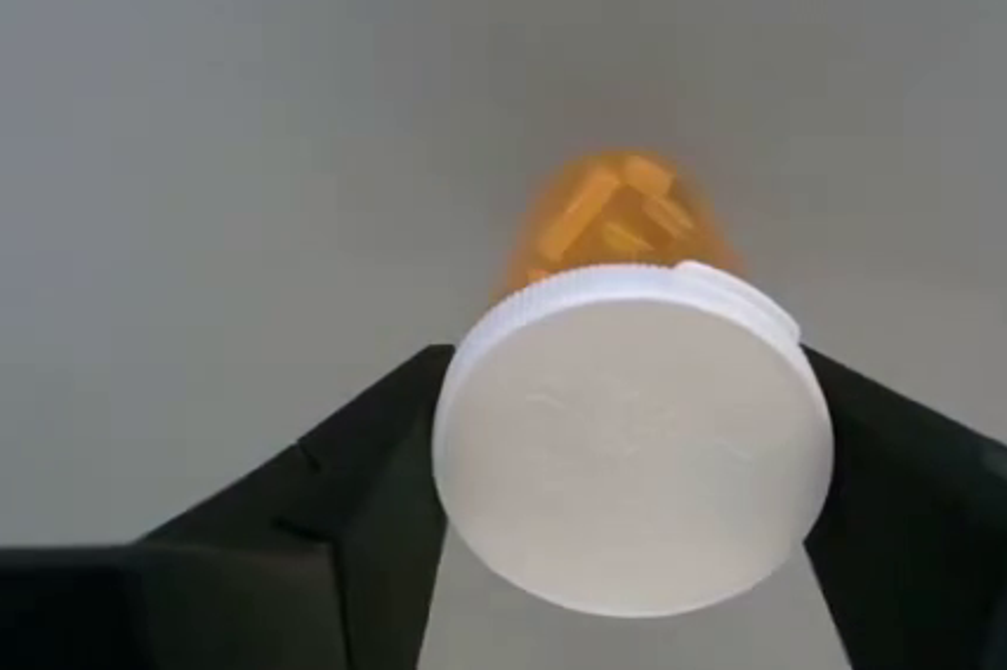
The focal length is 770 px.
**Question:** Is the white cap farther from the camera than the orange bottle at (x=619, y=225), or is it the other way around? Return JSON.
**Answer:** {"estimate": "orange bottle"}

